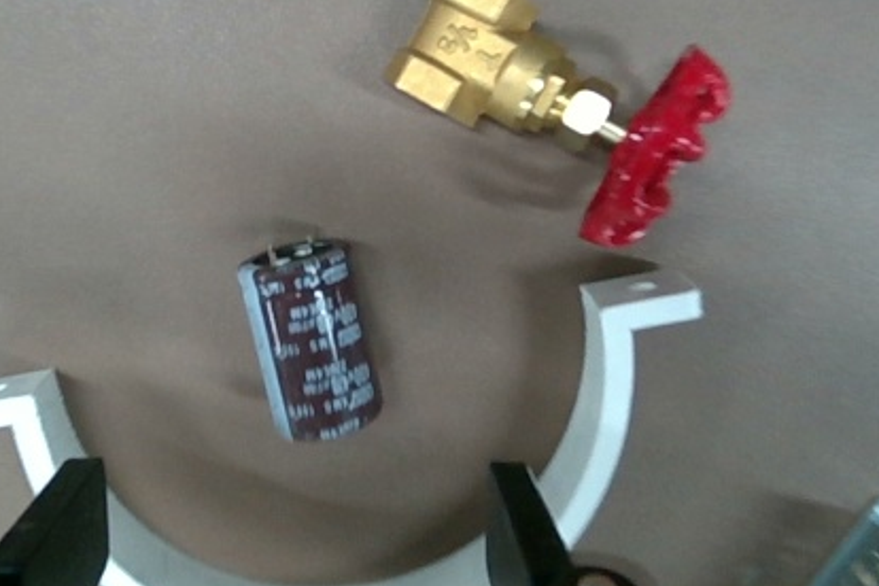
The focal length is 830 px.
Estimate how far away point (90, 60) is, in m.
0.221
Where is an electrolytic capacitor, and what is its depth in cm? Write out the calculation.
Position in the image: (315, 340)
Edges: (258, 353), (364, 329)
Size in the image = √((364 - 258)² + (353 - 329)²) = 109 px
True size ≈ 2.7 cm
Depth = focal length · true size / size in the image = 830 · 2.7 / 109 = 20.6 cm
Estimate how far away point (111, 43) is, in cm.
22.0
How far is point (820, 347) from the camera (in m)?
0.230
